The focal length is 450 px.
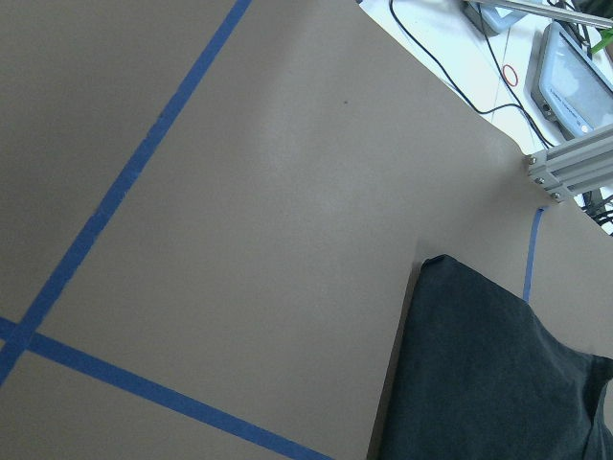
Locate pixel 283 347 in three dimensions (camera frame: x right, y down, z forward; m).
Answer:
(-0.016, 0.082, 0.317)

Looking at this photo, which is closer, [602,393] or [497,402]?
[497,402]

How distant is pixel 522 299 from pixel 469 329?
0.325 ft

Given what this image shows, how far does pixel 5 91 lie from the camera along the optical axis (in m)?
0.264

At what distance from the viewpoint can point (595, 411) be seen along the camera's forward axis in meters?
0.491

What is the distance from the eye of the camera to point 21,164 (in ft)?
0.849

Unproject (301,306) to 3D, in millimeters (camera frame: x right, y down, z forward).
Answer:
(-4, 55, 332)

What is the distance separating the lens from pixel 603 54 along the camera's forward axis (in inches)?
40.56

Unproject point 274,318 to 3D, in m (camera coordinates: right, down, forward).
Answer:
(-0.023, 0.061, 0.318)

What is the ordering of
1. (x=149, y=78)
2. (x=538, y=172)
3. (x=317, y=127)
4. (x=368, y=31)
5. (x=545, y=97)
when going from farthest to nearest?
(x=545, y=97), (x=538, y=172), (x=368, y=31), (x=317, y=127), (x=149, y=78)

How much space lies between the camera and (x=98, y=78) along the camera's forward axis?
29.5 cm

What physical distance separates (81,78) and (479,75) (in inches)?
25.29

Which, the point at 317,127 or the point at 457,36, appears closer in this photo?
the point at 317,127

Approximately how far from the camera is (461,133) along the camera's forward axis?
49.2 centimetres

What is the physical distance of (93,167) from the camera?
279 millimetres

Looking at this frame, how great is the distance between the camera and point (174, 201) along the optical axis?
0.301m

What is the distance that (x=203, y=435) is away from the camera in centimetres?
27.4

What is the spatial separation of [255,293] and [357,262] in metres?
0.099

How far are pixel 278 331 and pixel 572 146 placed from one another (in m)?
0.403

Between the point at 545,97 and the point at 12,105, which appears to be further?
the point at 545,97

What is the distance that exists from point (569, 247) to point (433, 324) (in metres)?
0.272

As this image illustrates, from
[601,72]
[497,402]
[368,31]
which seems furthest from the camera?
[601,72]

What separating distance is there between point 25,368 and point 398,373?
262 mm
